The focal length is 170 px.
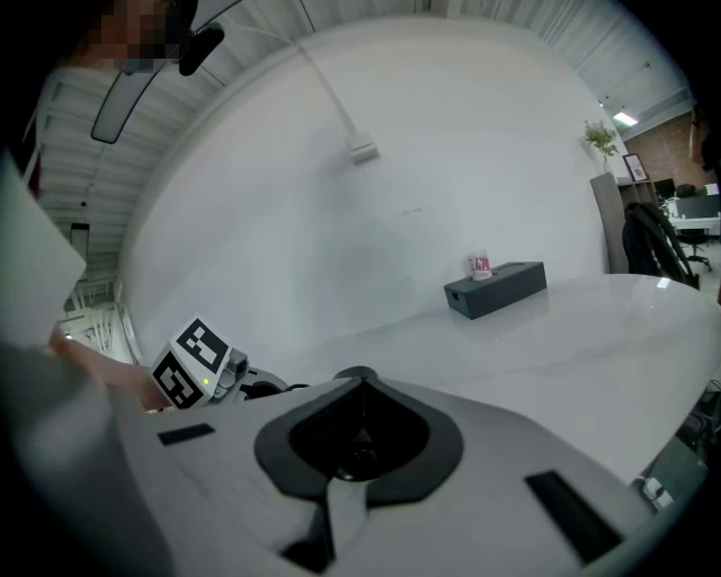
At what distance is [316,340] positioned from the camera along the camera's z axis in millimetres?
589

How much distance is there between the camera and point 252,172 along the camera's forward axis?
560 millimetres

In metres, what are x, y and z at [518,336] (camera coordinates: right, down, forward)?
(0.266, 0.080, 0.226)

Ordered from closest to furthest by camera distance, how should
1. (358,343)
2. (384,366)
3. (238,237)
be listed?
(384,366)
(358,343)
(238,237)

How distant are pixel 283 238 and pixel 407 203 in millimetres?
441

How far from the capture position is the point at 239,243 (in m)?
0.60

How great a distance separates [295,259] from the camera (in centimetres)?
56.9

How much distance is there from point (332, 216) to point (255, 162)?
0.47m

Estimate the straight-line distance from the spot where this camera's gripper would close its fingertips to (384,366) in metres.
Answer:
0.24

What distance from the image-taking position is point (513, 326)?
0.26m

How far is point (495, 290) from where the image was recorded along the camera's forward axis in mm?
339

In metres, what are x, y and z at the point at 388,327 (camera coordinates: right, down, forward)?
(0.078, 0.118, 0.521)

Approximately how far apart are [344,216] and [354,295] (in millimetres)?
261

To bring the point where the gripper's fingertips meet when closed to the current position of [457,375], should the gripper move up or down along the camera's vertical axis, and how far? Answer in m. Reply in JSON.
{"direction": "down", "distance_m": 0.075}

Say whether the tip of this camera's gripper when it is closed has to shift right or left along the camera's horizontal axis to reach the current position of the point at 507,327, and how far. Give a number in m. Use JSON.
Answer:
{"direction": "right", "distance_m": 0.283}

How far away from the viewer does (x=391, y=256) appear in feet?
1.71

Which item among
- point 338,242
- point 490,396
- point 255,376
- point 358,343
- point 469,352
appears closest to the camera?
point 490,396

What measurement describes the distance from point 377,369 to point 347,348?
0.568 ft

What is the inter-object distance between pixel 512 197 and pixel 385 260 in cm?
51.3

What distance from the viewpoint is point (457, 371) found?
22.6 centimetres

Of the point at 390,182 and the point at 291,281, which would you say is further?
the point at 291,281

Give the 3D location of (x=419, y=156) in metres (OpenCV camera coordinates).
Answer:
(0.190, -0.448, 0.471)

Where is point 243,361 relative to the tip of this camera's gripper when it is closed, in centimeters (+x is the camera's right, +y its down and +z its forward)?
(-14.2, 3.7, 7.3)

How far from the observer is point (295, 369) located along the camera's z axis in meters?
0.46

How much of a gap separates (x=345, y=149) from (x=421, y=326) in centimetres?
63.7

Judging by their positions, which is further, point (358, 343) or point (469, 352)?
point (358, 343)

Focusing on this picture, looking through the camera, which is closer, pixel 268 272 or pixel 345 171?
pixel 345 171
